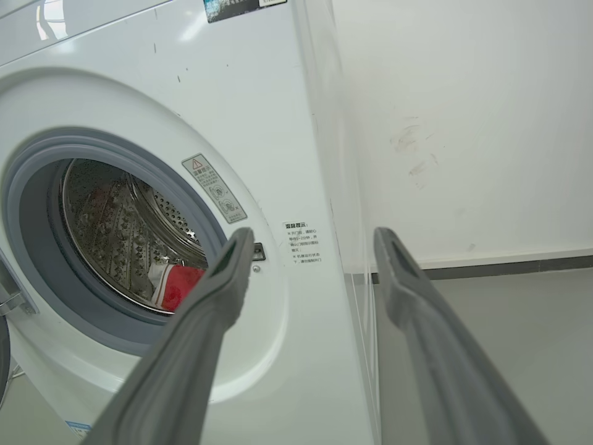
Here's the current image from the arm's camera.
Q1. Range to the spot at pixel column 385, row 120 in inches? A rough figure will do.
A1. 32 inches.

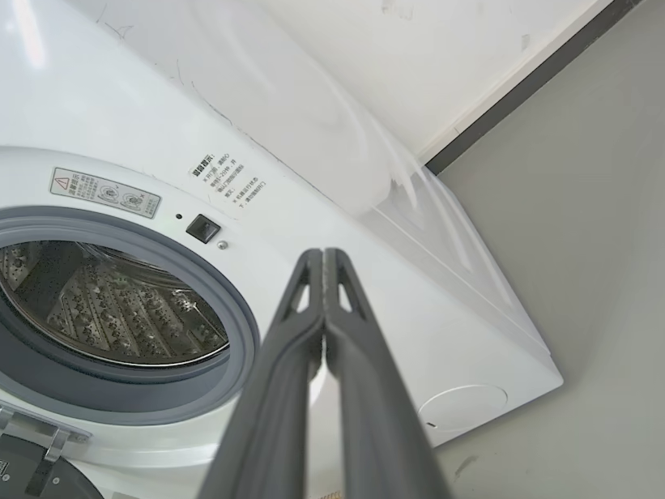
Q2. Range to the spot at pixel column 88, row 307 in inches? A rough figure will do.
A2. 28 inches.

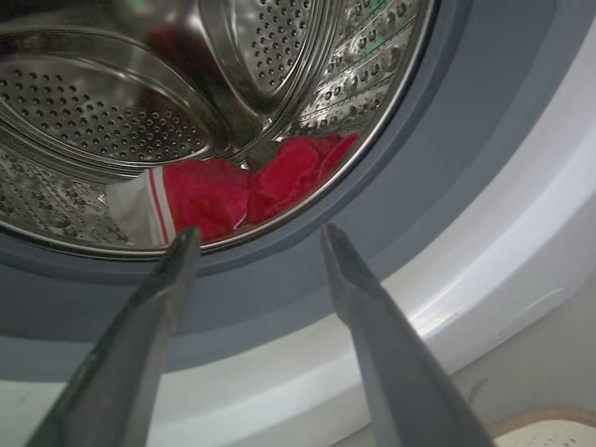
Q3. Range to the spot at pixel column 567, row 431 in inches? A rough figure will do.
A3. 11 inches.

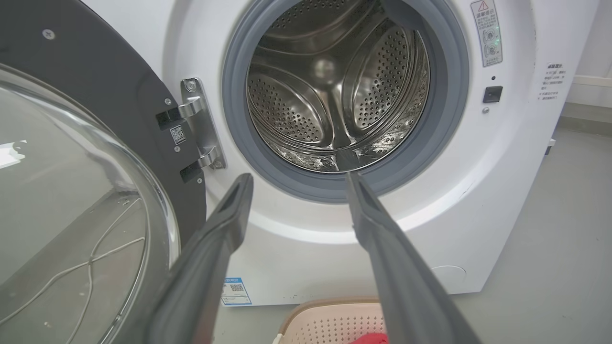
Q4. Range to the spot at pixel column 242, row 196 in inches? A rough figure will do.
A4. 4 inches.

